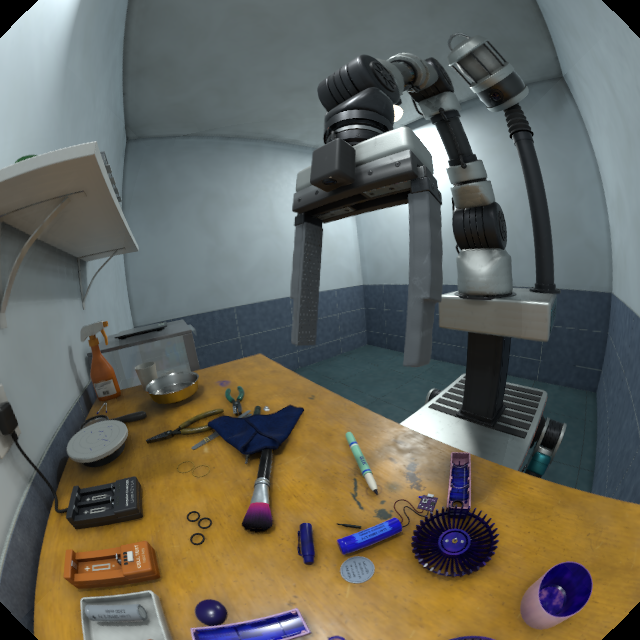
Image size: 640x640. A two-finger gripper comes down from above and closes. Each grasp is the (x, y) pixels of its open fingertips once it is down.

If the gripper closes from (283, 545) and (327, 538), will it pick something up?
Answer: Yes

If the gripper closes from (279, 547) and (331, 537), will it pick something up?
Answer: Yes

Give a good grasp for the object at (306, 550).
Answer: [[286, 546], [325, 543]]

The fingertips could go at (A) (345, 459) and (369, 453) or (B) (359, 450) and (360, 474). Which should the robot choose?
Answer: A

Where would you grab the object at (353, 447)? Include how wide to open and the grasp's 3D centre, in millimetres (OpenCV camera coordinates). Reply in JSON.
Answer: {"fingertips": [[348, 465], [372, 459]], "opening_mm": 34, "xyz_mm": [56, 197, 316]}

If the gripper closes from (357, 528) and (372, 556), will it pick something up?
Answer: Yes

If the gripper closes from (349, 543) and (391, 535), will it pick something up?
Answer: No

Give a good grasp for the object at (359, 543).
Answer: [[362, 527], [378, 553]]

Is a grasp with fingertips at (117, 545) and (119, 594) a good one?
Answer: Yes

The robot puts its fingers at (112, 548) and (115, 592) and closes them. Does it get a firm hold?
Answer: Yes

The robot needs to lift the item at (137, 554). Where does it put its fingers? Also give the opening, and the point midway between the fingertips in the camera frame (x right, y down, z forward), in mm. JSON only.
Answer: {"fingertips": [[114, 595], [115, 546]], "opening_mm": 72, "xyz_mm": [-217, 264, 110]}

